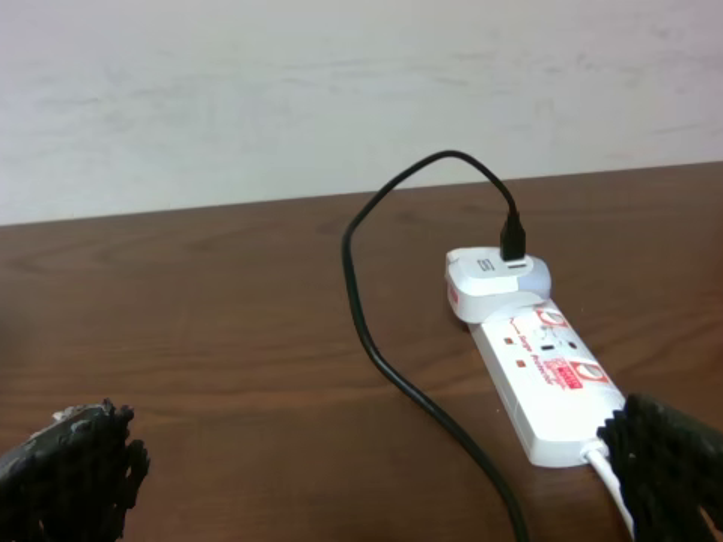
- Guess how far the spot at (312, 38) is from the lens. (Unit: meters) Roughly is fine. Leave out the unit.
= 0.53
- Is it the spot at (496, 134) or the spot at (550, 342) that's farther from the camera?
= spot at (496, 134)
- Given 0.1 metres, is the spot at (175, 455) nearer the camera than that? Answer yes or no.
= No.
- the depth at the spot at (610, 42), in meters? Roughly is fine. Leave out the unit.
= 0.56
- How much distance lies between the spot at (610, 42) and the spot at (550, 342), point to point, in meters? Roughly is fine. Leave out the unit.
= 0.42
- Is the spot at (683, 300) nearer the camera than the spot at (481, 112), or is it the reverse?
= spot at (683, 300)
